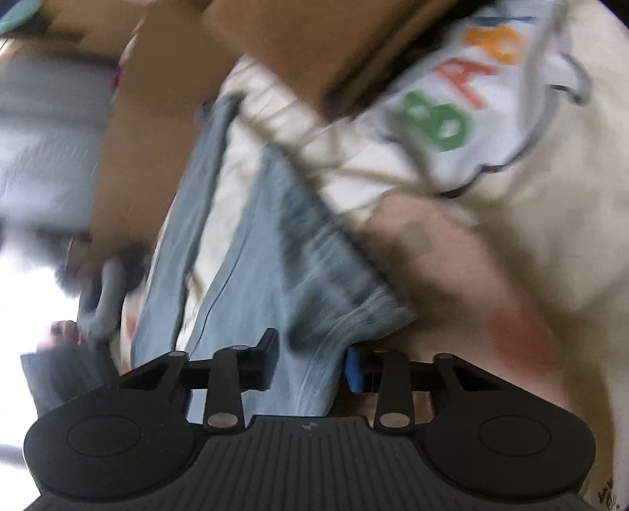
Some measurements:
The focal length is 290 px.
farther from camera (the spot at (381, 501) vs the spot at (250, 133)): the spot at (250, 133)
range to the spot at (477, 90): 123 mm
the spot at (514, 216) to the spot at (381, 501) dist: 129 mm
camera range to the spot at (173, 166): 591 mm
the spot at (514, 216) range from camera: 113 mm
distance between the spot at (173, 166) and the spot at (250, 133): 359 mm
farther from viewpoint the spot at (339, 24) vs the spot at (232, 141): the spot at (232, 141)
